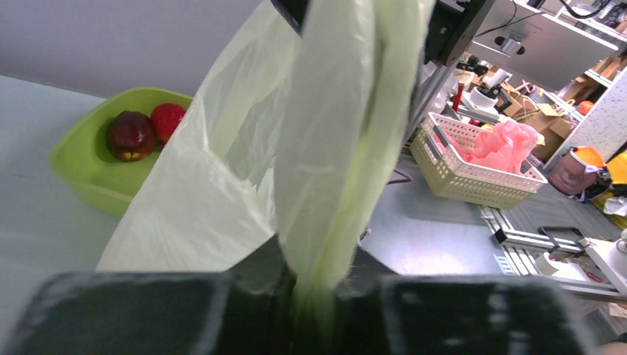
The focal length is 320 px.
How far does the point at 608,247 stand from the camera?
0.778 meters

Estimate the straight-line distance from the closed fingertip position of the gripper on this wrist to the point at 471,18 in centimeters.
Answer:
35.8

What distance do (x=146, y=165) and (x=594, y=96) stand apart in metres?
4.126

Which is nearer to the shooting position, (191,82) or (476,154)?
(191,82)

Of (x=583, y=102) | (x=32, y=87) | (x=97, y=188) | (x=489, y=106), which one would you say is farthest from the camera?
(x=583, y=102)

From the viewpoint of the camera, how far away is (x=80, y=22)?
625mm

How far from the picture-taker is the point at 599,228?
2820mm

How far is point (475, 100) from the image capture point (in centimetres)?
130.0

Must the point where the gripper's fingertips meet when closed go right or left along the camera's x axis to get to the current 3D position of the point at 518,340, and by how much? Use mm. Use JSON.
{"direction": "right", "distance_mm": 21}

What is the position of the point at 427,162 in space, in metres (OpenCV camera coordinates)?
(0.286, -0.040, 0.815)

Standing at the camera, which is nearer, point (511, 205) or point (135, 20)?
point (135, 20)

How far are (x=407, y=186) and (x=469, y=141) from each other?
270mm

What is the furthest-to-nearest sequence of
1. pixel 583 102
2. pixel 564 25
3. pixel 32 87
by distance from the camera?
pixel 583 102 > pixel 564 25 > pixel 32 87

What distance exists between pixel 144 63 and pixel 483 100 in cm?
122.4

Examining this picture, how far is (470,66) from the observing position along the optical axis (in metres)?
1.174

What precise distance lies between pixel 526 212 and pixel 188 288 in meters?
3.147

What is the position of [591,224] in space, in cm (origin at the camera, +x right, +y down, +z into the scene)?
(247.7, 41.7, 282.7)

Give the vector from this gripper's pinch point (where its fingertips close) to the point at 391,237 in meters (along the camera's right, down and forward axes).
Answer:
(0.154, 0.101, 0.492)

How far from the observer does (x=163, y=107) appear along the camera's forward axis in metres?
0.581

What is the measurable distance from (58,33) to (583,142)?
3788 millimetres

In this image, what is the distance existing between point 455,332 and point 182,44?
765 millimetres

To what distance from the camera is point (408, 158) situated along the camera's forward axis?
88.7 cm

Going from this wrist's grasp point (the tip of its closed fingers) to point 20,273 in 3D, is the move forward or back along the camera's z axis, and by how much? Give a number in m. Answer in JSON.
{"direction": "forward", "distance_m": 0.234}

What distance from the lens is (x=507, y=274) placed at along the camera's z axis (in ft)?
2.212

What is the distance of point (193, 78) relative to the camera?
723 millimetres

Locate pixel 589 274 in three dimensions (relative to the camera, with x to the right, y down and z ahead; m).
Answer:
(0.654, 0.231, 0.752)

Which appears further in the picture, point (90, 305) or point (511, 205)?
point (511, 205)
